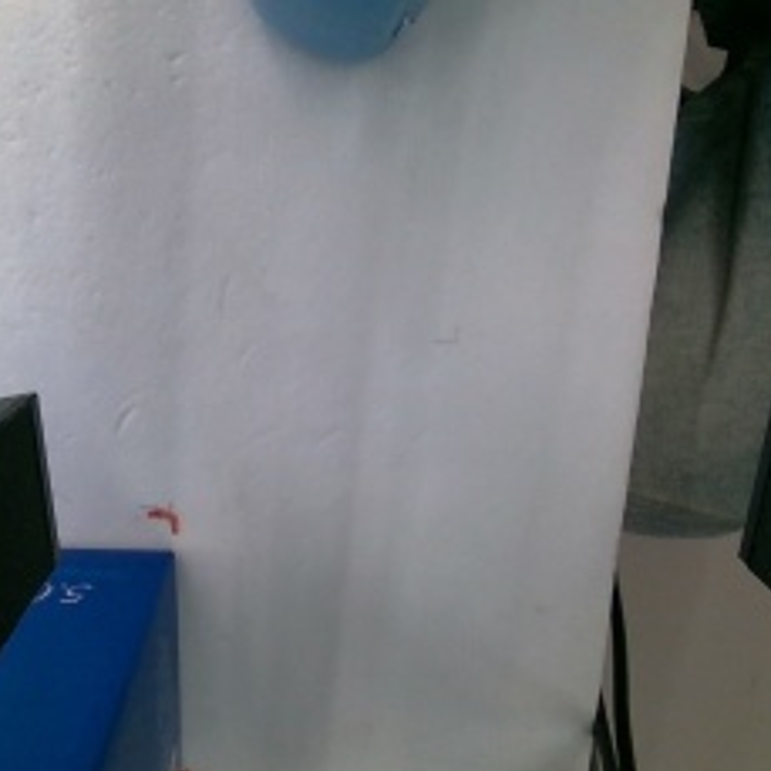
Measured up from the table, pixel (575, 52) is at 0.0 centimeters.
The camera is 21.1 centimeters above the table.
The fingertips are 10.4 centimeters off the table.
